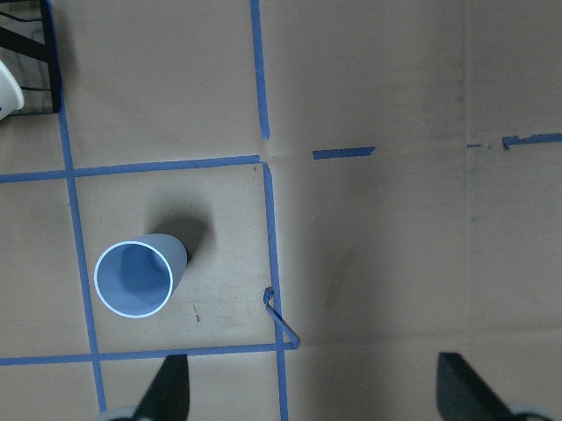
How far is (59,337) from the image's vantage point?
0.52m

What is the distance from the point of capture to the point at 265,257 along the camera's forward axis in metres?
0.50

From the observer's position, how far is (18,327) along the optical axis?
521mm

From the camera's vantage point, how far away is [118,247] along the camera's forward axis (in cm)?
43.1

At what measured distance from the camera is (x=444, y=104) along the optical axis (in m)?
0.47

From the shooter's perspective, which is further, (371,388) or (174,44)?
(371,388)

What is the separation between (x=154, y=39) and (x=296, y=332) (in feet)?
1.29

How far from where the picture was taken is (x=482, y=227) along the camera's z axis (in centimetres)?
49.1

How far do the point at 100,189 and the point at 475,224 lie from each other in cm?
45.7

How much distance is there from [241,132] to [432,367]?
1.250ft

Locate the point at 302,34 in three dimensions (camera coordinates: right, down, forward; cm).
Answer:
(2.0, -20.1, 46.4)

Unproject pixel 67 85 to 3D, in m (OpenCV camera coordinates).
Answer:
(-0.257, -0.147, 0.478)

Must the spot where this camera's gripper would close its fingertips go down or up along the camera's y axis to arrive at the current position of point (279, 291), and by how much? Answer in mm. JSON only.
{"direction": "down", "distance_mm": 44}

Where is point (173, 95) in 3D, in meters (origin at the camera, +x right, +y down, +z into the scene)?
(-0.131, -0.135, 0.477)

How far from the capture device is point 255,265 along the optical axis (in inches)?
19.84

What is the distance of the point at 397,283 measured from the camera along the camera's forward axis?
19.80 inches

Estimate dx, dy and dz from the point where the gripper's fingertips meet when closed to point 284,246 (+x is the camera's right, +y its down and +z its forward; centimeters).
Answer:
(-1.2, -1.4, 33.9)

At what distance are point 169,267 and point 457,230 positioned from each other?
1.103 ft

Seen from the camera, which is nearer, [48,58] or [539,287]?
[48,58]

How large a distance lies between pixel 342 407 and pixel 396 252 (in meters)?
0.22

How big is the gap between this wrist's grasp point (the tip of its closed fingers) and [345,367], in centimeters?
39.3

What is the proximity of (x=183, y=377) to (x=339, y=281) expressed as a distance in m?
0.38

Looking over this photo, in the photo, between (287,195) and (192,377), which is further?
(192,377)

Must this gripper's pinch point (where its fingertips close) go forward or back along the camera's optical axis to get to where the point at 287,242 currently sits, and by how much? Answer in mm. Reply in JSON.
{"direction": "forward", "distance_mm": 339}

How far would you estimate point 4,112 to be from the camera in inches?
15.70
